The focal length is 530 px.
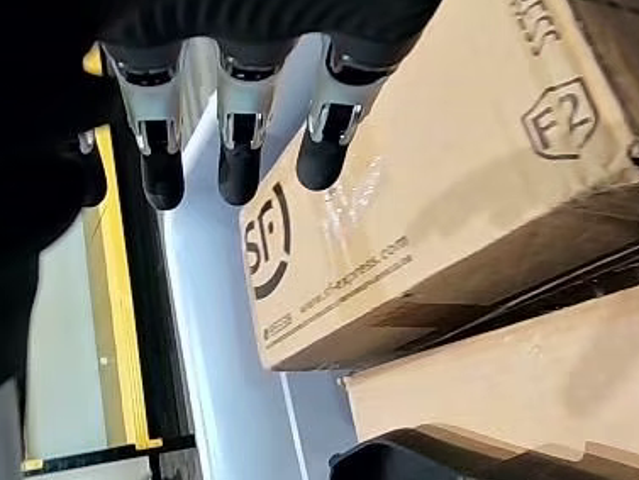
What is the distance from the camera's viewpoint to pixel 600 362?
0.277 m

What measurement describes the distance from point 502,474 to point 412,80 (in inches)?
8.22

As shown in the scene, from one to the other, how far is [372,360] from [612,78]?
10.72 inches

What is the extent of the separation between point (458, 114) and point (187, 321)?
0.314 m

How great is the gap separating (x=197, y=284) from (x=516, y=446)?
308mm

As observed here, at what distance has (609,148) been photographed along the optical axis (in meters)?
0.238

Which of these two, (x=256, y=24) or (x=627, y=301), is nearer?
(x=256, y=24)

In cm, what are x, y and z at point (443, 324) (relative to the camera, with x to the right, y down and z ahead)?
(8.3, 5.9, 38.7)

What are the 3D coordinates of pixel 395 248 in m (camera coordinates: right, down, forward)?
(0.042, 0.006, 0.324)

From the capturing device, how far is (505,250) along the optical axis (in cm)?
28.5

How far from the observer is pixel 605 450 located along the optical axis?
271 millimetres

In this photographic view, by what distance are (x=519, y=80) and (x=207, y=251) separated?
33.4 cm

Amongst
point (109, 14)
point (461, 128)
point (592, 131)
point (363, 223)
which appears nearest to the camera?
point (109, 14)

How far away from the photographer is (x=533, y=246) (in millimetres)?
285

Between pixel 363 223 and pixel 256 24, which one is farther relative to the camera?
pixel 363 223

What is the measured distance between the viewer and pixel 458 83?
0.290m

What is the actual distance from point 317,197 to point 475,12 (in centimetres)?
14.8

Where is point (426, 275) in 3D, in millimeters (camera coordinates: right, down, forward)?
(56, 20, 305)

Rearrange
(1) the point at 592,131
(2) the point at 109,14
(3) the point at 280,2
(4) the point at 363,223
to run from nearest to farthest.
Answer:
(2) the point at 109,14 → (3) the point at 280,2 → (1) the point at 592,131 → (4) the point at 363,223

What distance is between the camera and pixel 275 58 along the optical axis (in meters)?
0.126

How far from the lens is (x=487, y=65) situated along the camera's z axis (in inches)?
10.93

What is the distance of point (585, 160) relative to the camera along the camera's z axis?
0.243m

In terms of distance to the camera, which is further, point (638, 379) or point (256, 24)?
point (638, 379)
